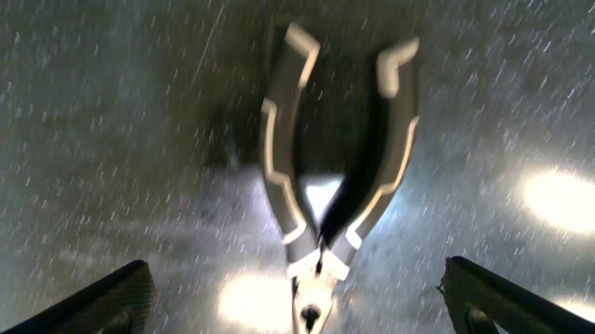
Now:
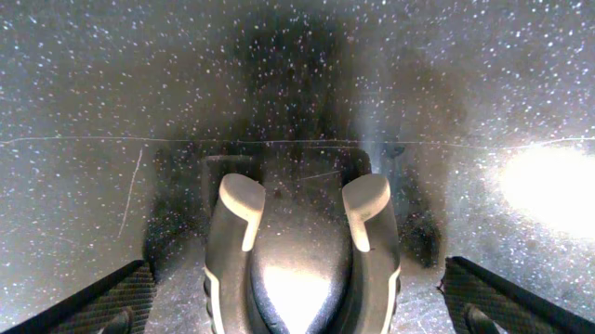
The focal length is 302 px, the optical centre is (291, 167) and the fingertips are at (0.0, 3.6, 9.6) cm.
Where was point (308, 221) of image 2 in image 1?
[344, 88]
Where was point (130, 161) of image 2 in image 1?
[213, 13]
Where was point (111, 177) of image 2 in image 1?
[194, 29]
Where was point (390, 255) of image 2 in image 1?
[412, 104]
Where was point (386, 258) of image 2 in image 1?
[408, 106]
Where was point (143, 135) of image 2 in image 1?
out of view
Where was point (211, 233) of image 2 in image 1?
[274, 72]
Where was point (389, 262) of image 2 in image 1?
[410, 110]
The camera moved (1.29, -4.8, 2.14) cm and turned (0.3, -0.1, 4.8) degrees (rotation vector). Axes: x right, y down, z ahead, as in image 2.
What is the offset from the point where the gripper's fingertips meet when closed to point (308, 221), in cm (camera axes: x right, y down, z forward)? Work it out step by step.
Same point in image 1: (344, 88)
Lens distortion: small
Without the rotation = (344, 88) rotated by (-0.3, 0.1, -4.8) degrees = (338, 85)
Parallax in y = 85 − 221 = -136 px
Pixels from centre = 85 − 167 = -82 px
Depth = (focal length × move down − pixels from centre × move ahead) / parallax = (302 × (-4.8) − (-82) × 2.14) / (-136) = (-1449.6 − (-175.48)) / (-136) = -1274.12 / (-136) = 9.4 cm
Right of the camera = (x − centre x) × depth / focal length = (308 − 291) × 9.4 / 302 = 0.5 cm
Down from the camera = (y − centre y) × depth / focal length = (221 − 167) × 9.4 / 302 = 1.7 cm
Offset = (right, down, depth) − fingertips = (0.5, 1.7, 9.4) − (0.0, 3.6, 9.6) = (0.5, -1.9, -0.2) cm
Between the fingers? no
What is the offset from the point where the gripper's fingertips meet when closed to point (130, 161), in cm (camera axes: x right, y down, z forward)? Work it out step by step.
Same point in image 1: (213, 13)
Lens distortion: small
Without the rotation = (213, 13) rotated by (-0.3, 0.1, -4.8) degrees = (201, 22)
Parallax in y = 22 − 161 = -139 px
Pixels from centre = 22 − 167 = -145 px
Depth = (focal length × move down − pixels from centre × move ahead) / parallax = (302 × (-4.8) − (-145) × 2.14) / (-139) = (-1449.6 − (-310.3)) / (-139) = -1139.3 / (-139) = 8.2 cm
Right of the camera = (x − centre x) × depth / focal length = (130 − 291) × 8.2 / 302 = -4.4 cm
Down from the camera = (y − centre y) × depth / focal length = (161 − 167) × 8.2 / 302 = -0.2 cm
Offset = (right, down, depth) − fingertips = (-4.4, -0.2, 8.2) − (0.0, 3.6, 9.6) = (-4.4, -3.8, -1.4) cm
Between the fingers? no
